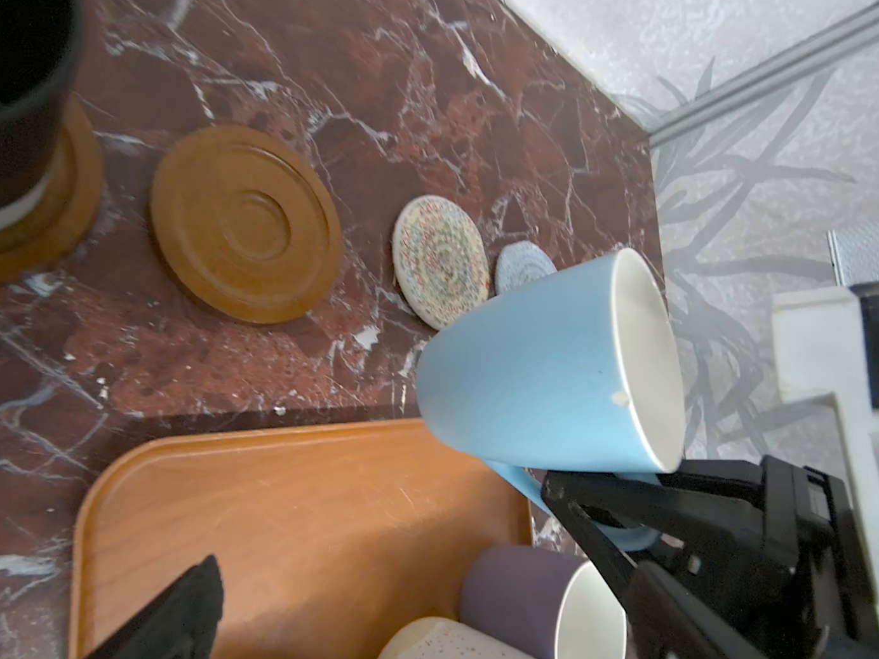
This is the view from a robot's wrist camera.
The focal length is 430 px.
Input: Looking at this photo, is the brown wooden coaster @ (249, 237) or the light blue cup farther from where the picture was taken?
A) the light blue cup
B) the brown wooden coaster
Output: B) the brown wooden coaster
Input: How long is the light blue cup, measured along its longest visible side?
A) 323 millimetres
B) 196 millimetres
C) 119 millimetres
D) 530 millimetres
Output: C) 119 millimetres
